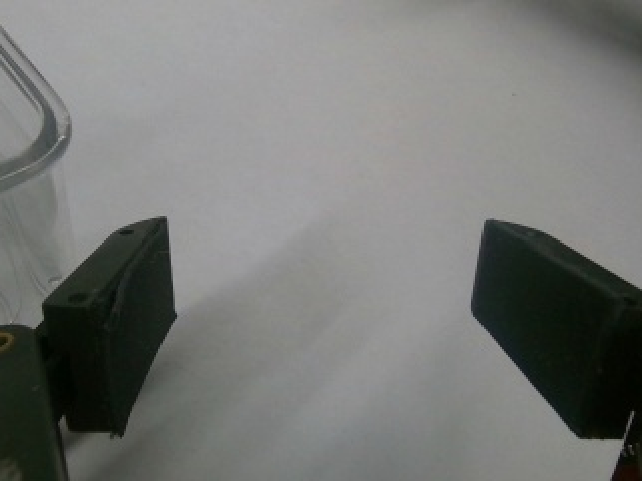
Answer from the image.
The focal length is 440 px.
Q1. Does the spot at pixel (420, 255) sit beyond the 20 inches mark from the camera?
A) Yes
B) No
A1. B

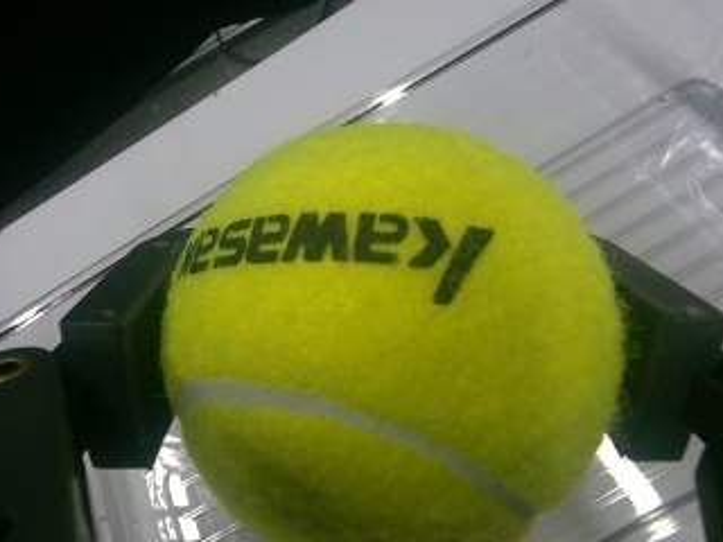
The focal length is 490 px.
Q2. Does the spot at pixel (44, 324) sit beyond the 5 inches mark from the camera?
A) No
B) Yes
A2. B

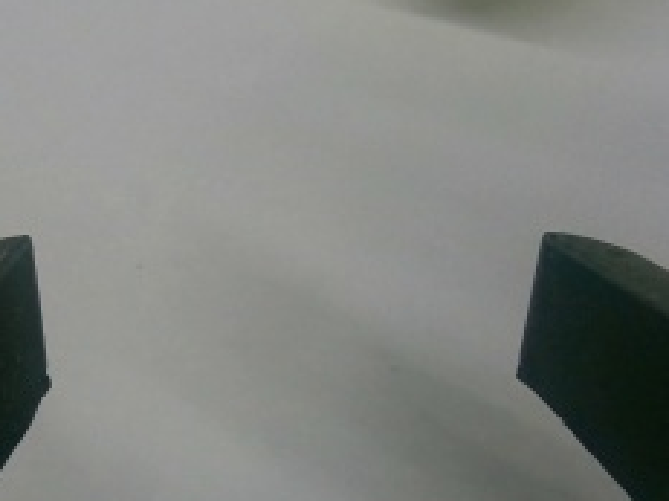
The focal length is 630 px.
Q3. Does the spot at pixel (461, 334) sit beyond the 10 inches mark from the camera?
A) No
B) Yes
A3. A

